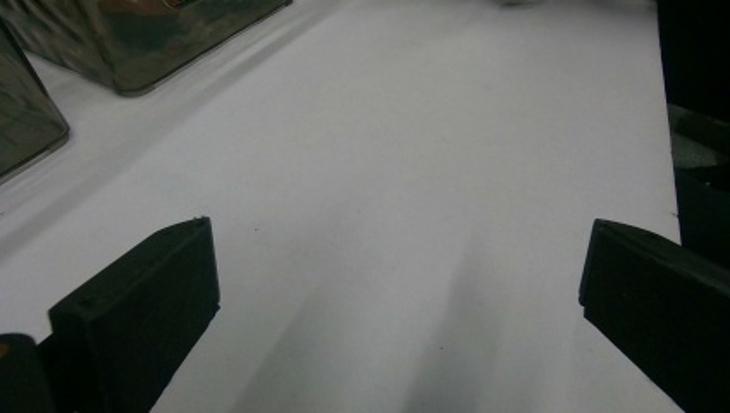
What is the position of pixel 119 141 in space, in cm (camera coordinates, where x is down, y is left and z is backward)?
(-2.9, 11.0, -16.7)

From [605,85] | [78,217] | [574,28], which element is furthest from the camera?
[574,28]

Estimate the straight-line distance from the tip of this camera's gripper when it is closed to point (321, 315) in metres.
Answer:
0.043

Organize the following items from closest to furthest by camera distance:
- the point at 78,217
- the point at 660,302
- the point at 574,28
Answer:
the point at 660,302 → the point at 78,217 → the point at 574,28

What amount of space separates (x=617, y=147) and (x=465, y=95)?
0.289ft

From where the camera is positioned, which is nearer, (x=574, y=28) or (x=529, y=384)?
(x=529, y=384)

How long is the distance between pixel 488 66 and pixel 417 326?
0.612 feet

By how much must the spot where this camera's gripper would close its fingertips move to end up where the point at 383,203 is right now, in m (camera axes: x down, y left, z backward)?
(-0.007, 0.002, -0.049)

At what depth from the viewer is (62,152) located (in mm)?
160

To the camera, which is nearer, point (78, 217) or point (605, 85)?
point (78, 217)

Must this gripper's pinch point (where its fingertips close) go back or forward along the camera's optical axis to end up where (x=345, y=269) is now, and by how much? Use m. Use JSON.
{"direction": "forward", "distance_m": 0.027}

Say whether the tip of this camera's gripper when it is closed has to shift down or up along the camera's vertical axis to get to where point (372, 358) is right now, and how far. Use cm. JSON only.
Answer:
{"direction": "down", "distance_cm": 4.3}

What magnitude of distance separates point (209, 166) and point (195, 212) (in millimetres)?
26

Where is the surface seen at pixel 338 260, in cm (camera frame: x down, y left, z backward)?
(2.1, 0.9, -14.2)

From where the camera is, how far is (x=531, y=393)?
119mm

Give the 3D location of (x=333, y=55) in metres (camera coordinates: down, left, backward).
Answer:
(-0.093, 0.019, -0.230)

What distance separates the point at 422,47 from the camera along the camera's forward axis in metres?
0.249

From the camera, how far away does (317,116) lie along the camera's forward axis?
19.2 centimetres

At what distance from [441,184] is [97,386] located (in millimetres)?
144

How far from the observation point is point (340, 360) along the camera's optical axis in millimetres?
119

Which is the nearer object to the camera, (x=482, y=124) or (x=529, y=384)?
(x=529, y=384)

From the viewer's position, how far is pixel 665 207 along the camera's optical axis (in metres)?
0.180

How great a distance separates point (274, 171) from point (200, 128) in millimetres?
46

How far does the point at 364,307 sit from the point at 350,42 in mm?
181

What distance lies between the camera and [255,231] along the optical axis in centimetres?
14.6

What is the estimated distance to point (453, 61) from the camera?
243mm

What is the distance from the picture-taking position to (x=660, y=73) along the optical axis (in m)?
0.266
